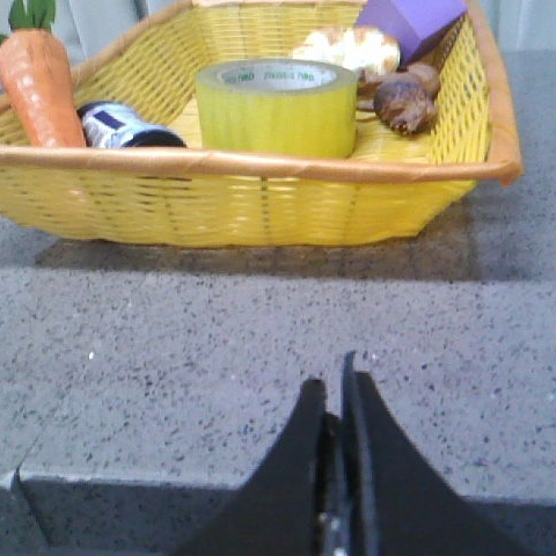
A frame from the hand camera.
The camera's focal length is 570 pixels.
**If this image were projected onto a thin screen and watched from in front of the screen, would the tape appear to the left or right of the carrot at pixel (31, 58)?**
right

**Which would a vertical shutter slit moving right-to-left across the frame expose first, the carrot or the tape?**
the tape

